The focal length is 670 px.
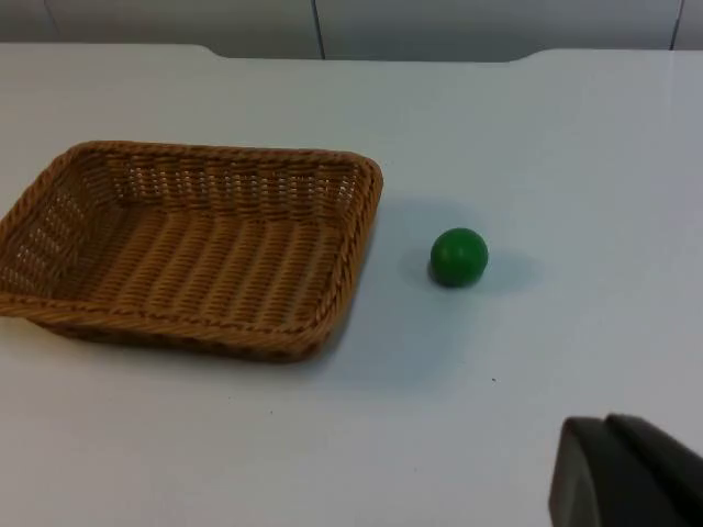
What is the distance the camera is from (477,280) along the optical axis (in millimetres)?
520

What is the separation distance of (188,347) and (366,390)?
140mm

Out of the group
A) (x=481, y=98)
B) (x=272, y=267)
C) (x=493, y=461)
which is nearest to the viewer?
(x=493, y=461)

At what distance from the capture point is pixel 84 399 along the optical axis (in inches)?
19.30

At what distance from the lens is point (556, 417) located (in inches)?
17.06

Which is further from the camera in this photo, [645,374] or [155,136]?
[155,136]

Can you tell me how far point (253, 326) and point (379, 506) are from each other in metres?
0.139

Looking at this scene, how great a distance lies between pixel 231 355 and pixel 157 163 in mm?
202

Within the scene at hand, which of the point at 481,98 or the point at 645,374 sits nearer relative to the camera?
the point at 645,374

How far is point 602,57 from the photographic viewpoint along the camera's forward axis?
2.335 feet

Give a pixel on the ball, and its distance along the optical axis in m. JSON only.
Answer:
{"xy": [458, 258], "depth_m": 0.495}

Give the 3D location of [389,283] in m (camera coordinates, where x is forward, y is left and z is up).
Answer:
(0.531, -0.031, -0.001)

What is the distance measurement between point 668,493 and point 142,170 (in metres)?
0.570

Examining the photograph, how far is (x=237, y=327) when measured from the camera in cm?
44.2

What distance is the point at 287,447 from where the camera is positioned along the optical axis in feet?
1.452

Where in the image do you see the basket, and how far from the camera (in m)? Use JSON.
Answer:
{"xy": [221, 152], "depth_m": 0.574}

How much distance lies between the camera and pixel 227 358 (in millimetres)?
499

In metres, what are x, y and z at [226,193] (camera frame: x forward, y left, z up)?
(0.594, 0.109, 0.079)

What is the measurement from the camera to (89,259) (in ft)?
1.928
